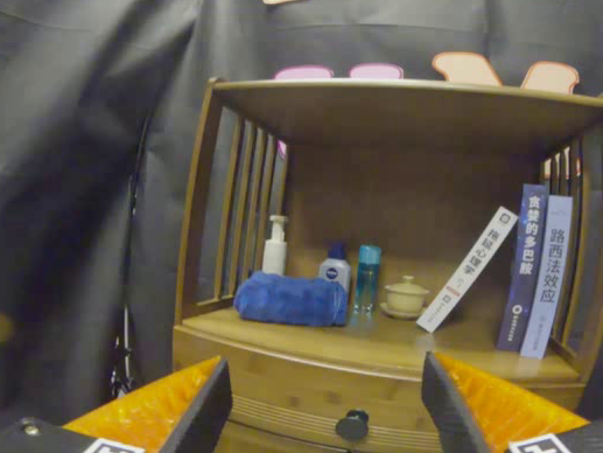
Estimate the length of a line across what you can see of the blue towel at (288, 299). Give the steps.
True size ≈ 16.7 cm
Edges: (236, 294), (346, 305)
Size in pixels = √((346 − 236)² + (305 − 294)²) = 111 px
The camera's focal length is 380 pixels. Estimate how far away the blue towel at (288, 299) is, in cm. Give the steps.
Depth = focal length × true size ÷ size in pixels = 380 × 16.7 ÷ 111 = 57.2 cm
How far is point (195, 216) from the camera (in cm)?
50.6
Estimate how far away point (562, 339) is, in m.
0.445
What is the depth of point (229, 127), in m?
0.895
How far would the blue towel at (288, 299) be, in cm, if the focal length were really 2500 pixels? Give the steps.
Depth = focal length × true size ÷ size in pixels = 2500 × 16.7 ÷ 111 = 376.1 cm
